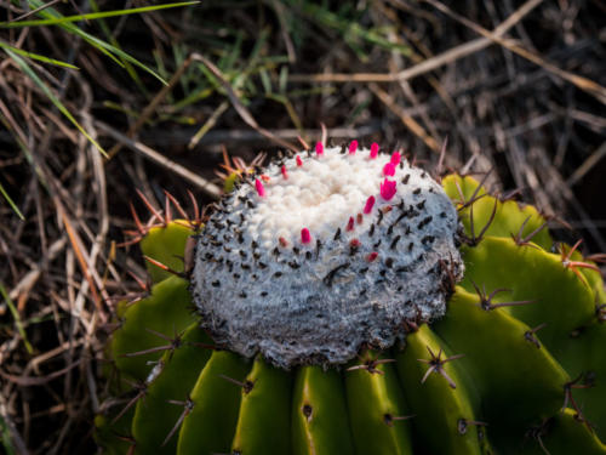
How far back from the lens is the white woolly cap (centimeters)? No need to be exact. Answer: 25 cm or so.
the camera and the green grass blade at pixel (51, 96) more than 16 cm apart? Answer: Yes
Point (401, 205) is how far from the camera (centimeters)? No need to be exact. Answer: Its depth is about 26 cm.
Please tell me the depth of point (329, 189) as seen from the camera. (in centimeters) No need to be exact. Answer: 28 cm.
Not the pixel distance, the real one: how far is the green grass blade at pixel (51, 96) from the white woolly cap at pixel (326, 257) (centimeters)? No need to be exact. Answer: I get 10 cm.
distance camera point (136, 320)
(in centimeters) No need to be exact. Answer: Roughly 29 cm.
What's the camera depth reading for point (252, 233) (centimeters)? No need to be exact. Answer: It's 26 cm away.
